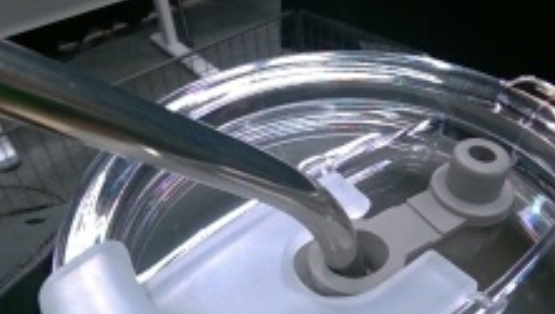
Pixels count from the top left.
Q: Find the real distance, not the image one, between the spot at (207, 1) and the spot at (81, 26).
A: 0.60 meters
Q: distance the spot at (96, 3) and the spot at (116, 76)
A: 0.27 meters
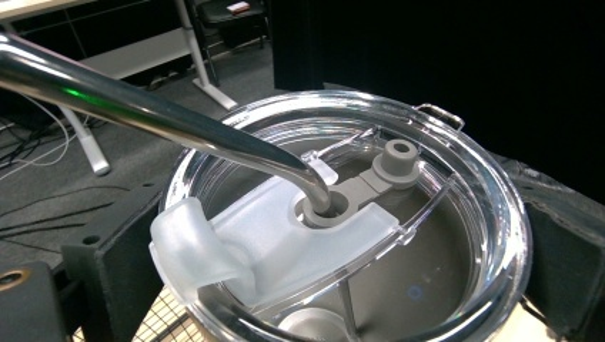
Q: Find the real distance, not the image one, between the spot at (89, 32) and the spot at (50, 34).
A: 0.16 meters
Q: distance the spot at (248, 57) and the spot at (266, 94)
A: 0.58 meters
